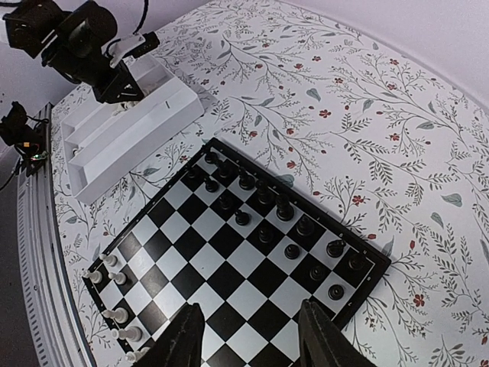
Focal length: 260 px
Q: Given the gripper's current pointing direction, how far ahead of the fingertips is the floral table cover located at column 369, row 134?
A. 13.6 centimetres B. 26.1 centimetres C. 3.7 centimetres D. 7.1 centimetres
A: B
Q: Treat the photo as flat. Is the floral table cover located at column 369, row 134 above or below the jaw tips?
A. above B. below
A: A
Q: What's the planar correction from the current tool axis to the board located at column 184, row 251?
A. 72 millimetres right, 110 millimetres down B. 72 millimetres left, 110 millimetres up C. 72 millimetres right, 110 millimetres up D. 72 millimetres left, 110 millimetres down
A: D
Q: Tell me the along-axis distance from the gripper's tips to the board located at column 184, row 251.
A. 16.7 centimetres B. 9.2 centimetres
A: A
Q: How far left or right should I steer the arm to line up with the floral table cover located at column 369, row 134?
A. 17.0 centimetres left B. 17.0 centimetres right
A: B
